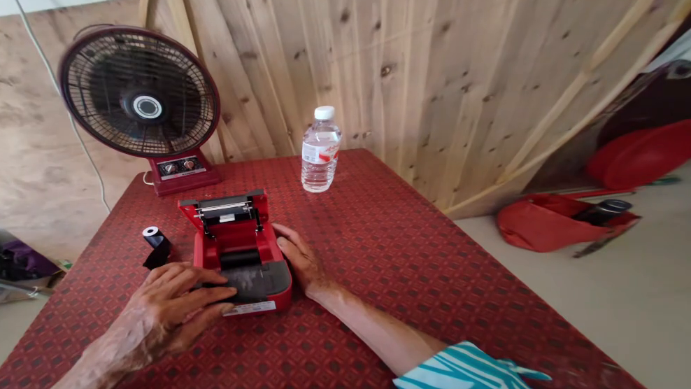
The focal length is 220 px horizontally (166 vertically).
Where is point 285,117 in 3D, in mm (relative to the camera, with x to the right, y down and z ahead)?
(-189, -330, 747)

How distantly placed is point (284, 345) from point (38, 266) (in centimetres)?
154.5

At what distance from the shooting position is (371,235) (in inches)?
18.07

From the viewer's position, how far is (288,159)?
680 millimetres

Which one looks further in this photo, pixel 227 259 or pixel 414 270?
pixel 414 270

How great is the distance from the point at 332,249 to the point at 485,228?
4.852 feet

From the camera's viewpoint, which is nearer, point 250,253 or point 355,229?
point 250,253

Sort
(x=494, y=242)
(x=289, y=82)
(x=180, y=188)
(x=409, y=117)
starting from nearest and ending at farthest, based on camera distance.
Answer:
(x=180, y=188) < (x=289, y=82) < (x=409, y=117) < (x=494, y=242)

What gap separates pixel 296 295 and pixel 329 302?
0.192ft

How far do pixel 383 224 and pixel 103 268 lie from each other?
53.9 cm

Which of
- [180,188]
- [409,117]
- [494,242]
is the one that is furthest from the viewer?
[494,242]

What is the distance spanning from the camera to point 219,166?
0.609 meters

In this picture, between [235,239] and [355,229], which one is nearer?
[235,239]

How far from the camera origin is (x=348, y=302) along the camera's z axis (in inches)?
11.30

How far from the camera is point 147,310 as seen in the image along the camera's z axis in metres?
0.130

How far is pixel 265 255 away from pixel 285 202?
0.752 feet

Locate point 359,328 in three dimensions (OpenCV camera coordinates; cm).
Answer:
(1.8, 20.6, 27.5)

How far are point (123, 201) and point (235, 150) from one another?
1.400ft

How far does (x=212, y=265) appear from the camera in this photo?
0.267 meters

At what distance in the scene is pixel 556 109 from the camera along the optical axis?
4.077ft

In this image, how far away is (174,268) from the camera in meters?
0.179

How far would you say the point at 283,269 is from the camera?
250 millimetres

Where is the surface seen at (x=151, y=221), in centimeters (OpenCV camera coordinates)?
(-41.2, 7.5, 38.0)
